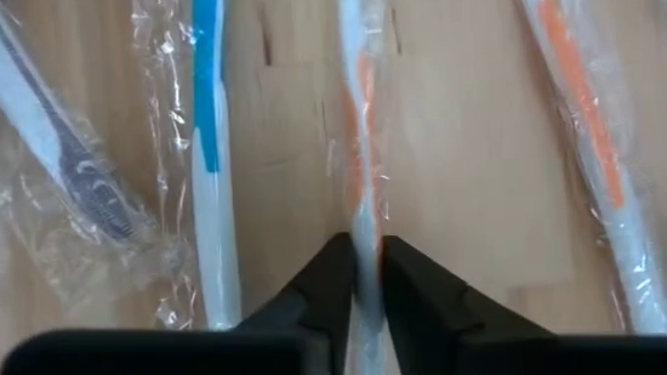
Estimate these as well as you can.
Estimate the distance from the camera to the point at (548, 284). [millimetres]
109

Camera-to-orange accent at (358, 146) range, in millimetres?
97

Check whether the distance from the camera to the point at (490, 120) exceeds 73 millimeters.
Yes

